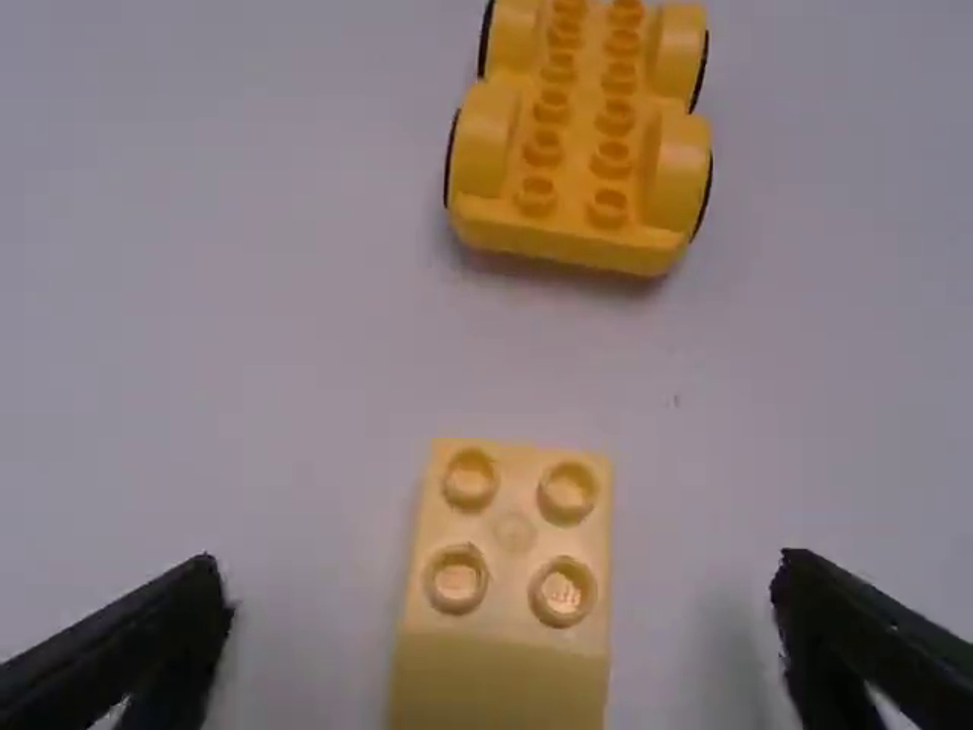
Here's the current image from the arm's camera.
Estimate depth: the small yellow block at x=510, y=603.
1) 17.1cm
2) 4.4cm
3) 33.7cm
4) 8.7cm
4)
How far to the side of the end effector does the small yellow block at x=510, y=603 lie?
right 0.1cm
